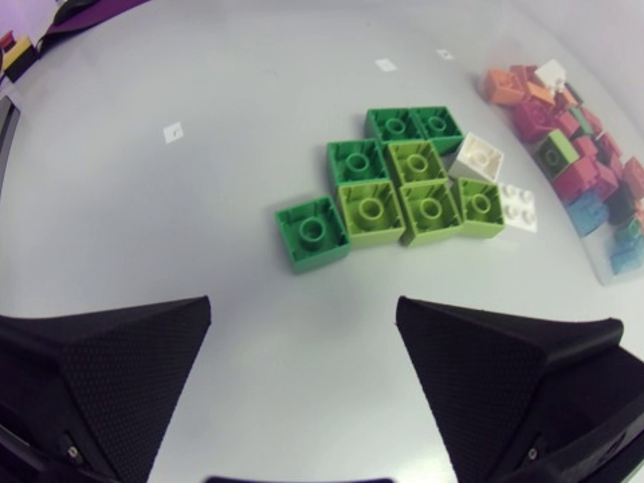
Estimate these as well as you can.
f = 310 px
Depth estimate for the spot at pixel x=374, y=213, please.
0.172 metres, roughly.
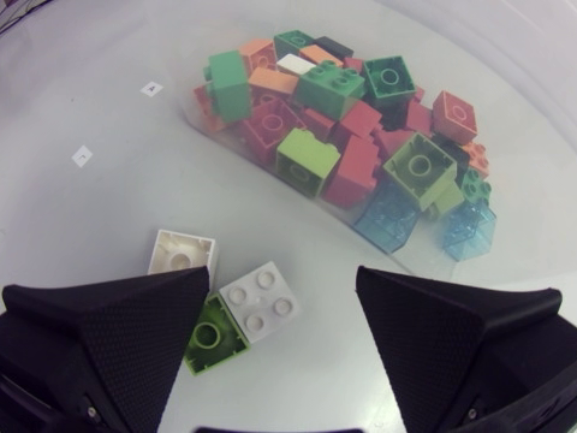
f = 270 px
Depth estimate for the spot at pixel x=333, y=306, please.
0.151 metres, roughly.
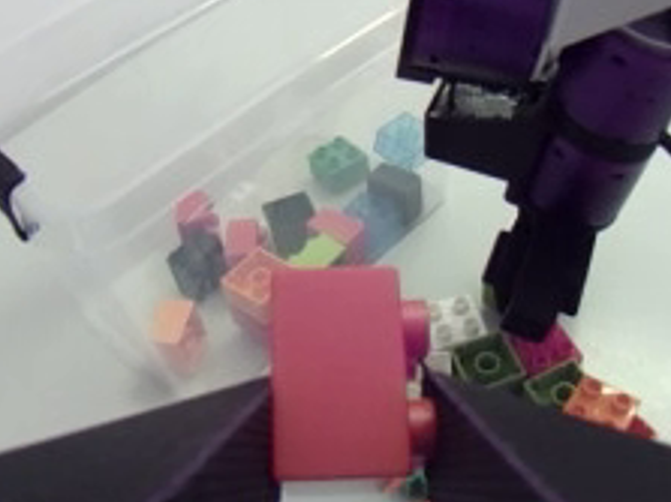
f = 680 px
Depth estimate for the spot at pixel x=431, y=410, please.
0.097 metres, roughly.
